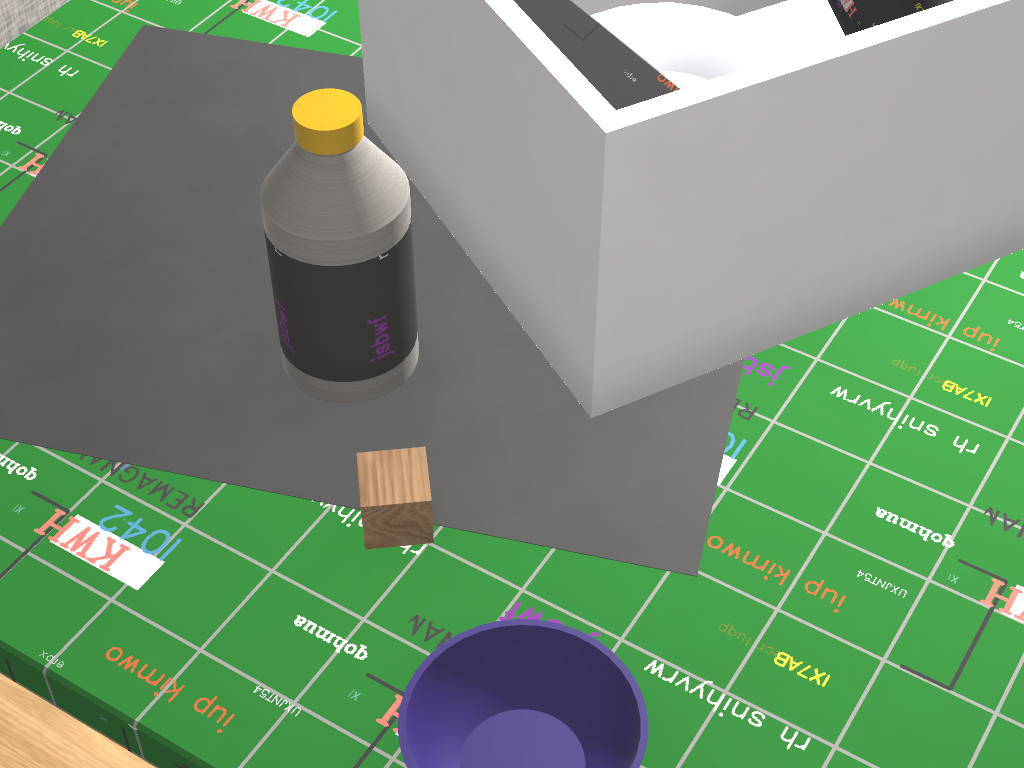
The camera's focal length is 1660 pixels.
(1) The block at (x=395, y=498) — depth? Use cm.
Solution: approx. 72.2 cm
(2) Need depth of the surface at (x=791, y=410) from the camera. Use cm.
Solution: approx. 79.9 cm
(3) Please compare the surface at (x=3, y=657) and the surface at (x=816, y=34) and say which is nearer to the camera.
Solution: the surface at (x=3, y=657)
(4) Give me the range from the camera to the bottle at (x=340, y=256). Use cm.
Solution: approx. 73.3 cm
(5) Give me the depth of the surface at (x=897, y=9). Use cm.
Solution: approx. 84.5 cm
